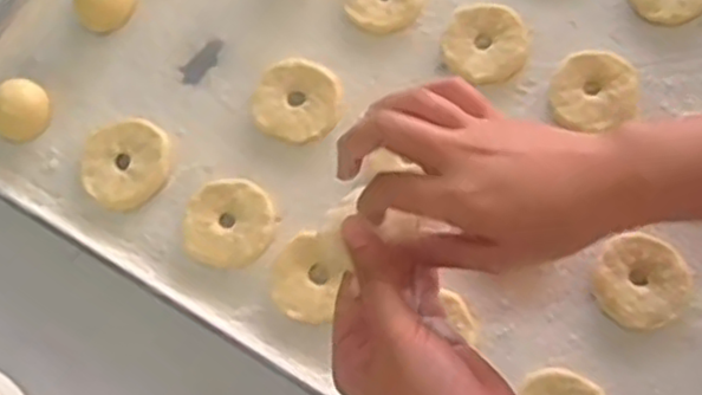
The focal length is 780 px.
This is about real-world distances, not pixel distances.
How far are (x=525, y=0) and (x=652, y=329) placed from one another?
240mm

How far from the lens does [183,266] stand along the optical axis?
1.750 feet

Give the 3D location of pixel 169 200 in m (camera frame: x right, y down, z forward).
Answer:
(-0.118, 0.000, 0.547)

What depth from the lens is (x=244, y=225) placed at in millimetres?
527

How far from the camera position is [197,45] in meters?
0.58

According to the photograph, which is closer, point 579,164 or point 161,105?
point 579,164

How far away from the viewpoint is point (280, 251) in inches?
20.42

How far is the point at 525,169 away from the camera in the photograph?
1.196 feet

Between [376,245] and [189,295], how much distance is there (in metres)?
0.18

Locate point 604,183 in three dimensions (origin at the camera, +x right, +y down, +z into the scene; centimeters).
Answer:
(12.2, -0.6, 36.3)

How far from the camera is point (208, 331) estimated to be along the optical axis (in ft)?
1.66

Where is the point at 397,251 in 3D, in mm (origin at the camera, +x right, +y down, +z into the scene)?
(25, 26, 395)

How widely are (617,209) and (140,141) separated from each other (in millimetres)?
331

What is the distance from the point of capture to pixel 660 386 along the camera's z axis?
459 mm

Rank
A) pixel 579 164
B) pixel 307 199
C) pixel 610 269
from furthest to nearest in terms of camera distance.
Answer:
pixel 307 199 → pixel 610 269 → pixel 579 164

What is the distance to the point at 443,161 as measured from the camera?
0.38 meters

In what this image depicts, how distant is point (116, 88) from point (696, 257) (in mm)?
410

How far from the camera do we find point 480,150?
0.37m

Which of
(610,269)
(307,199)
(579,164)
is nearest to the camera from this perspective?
(579,164)

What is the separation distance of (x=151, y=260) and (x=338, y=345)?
178 mm

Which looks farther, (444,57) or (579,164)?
(444,57)

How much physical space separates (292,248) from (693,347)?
10.03 inches

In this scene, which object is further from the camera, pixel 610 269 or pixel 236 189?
pixel 236 189
